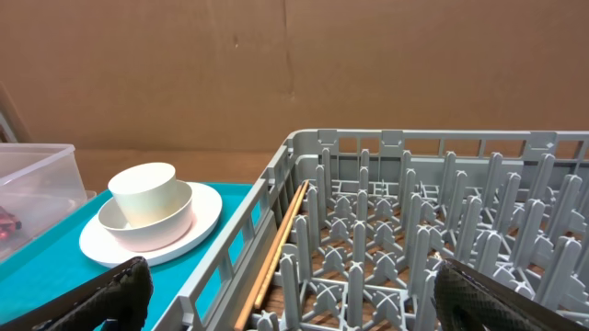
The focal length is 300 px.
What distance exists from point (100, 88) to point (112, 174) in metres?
0.222

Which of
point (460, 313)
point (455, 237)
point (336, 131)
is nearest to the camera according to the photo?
point (460, 313)

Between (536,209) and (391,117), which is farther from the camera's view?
(391,117)

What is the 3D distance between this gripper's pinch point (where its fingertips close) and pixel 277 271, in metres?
0.242

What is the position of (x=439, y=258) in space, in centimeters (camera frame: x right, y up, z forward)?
(14.7, -9.4, 29.5)

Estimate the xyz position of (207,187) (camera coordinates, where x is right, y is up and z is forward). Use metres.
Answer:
(-0.134, -0.037, 0.476)

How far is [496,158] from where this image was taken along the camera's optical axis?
0.359 meters

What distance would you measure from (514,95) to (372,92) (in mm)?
240

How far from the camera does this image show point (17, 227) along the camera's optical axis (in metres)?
0.407

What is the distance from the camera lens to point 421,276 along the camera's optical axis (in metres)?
0.267

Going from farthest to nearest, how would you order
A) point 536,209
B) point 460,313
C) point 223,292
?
point 536,209 → point 223,292 → point 460,313

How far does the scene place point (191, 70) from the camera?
61.8 cm

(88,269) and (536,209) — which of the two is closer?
(536,209)

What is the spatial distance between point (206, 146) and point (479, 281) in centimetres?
66.9

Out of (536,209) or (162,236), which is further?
(162,236)

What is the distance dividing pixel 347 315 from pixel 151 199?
0.250 metres

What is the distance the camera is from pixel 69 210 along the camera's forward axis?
0.480 m

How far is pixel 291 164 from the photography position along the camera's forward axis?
442 mm

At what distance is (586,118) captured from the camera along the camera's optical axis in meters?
0.502

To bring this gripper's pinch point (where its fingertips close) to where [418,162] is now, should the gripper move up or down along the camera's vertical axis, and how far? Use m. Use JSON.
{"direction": "up", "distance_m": 0.038}

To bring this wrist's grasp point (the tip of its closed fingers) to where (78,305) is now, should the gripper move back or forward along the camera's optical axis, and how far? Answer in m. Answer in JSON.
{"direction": "back", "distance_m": 0.030}

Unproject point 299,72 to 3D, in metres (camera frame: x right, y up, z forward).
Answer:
(0.015, 0.176, 0.572)

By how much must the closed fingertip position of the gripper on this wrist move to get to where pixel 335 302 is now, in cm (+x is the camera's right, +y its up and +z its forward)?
(3.9, -9.0, 17.3)

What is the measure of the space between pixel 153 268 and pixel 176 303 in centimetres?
19.2

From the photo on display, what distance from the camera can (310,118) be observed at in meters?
0.608

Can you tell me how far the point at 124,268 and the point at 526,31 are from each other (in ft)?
2.023

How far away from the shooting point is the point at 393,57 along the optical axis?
52.5cm
